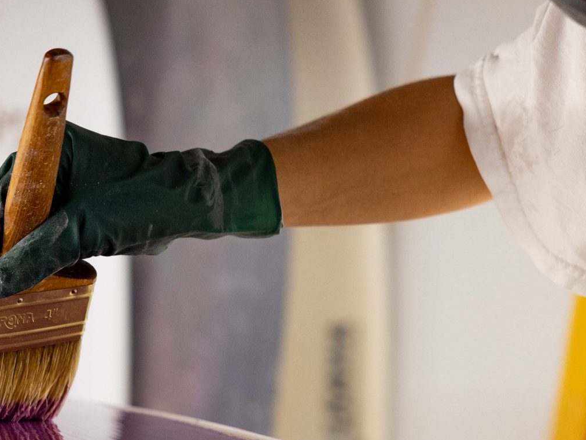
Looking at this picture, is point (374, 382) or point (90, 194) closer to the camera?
point (90, 194)

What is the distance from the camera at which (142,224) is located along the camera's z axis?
103 cm

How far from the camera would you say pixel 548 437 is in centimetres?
255

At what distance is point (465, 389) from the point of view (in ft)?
8.94

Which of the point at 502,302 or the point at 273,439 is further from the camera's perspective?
the point at 502,302

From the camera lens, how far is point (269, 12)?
2.95 metres

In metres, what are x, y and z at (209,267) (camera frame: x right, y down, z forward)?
(-0.22, 0.13, 2.96)

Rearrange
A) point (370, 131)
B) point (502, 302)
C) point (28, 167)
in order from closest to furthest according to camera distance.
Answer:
1. point (28, 167)
2. point (370, 131)
3. point (502, 302)

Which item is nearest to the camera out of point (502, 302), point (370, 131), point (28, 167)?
point (28, 167)

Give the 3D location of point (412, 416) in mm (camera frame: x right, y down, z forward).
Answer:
(317, 524, 2821)

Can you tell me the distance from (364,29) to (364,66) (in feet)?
0.34

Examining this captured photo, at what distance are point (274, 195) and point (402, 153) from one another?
158 mm

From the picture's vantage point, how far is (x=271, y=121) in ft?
9.63

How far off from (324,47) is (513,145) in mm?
1864

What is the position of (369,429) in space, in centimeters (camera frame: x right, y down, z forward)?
(20, 56, 284)

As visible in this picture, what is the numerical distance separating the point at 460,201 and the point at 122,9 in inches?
82.8

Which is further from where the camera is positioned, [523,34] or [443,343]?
[443,343]

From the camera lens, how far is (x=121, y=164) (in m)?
1.07

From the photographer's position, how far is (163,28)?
3055mm

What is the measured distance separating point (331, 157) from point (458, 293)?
67.5 inches

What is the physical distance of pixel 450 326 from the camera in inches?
110

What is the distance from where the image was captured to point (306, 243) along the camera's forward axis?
9.64 ft

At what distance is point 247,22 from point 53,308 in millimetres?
2055
